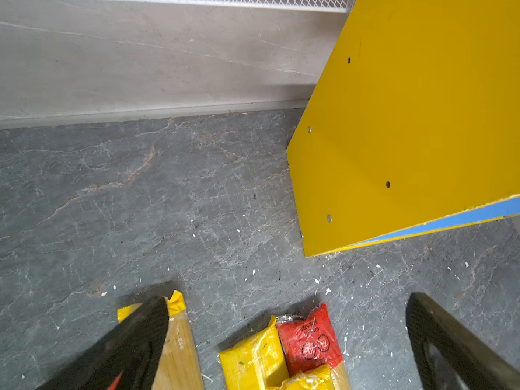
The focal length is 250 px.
Input: Could you work out the full three-part move from my fingertips to the red bag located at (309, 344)?
[A] right 1.3 in, then up 11.5 in, then forward 6.2 in [B] left 1.3 in, then down 11.5 in, then forward 6.2 in [C] right 1.3 in, then down 11.5 in, then forward 6.2 in [D] left 1.3 in, then up 11.5 in, then forward 6.2 in
Output: [C] right 1.3 in, then down 11.5 in, then forward 6.2 in
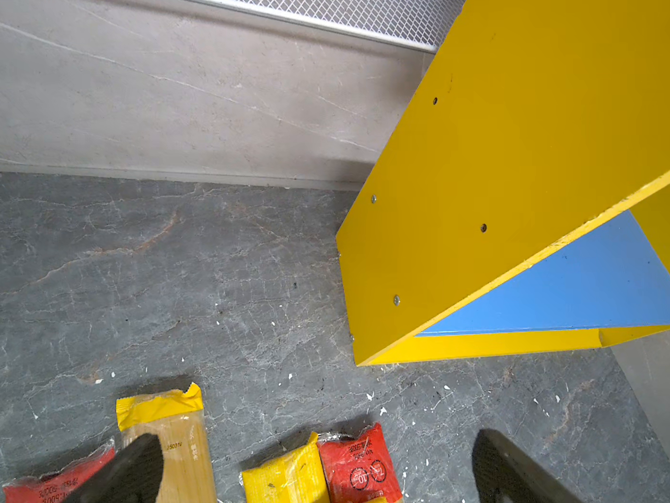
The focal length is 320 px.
Input: Could you work out the full three-part move from my fingertips to the red bag located at (34, 495)?
[A] right 9.8 in, then down 8.1 in, then forward 4.4 in [B] left 9.8 in, then down 8.1 in, then forward 4.4 in [C] right 9.8 in, then up 8.1 in, then forward 4.4 in [D] left 9.8 in, then up 8.1 in, then forward 4.4 in
Output: [B] left 9.8 in, then down 8.1 in, then forward 4.4 in
